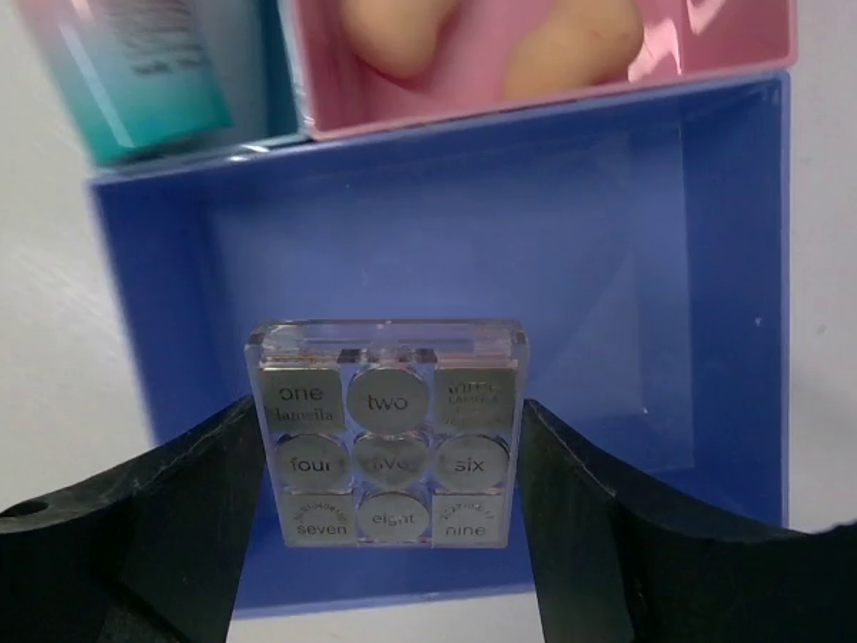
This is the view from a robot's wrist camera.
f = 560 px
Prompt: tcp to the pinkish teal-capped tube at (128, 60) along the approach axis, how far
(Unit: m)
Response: The pinkish teal-capped tube at (128, 60) is 0.072 m ahead.

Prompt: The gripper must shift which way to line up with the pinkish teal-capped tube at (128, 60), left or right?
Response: Left, I think.

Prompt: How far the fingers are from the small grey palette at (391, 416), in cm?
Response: I estimate 1.5 cm.

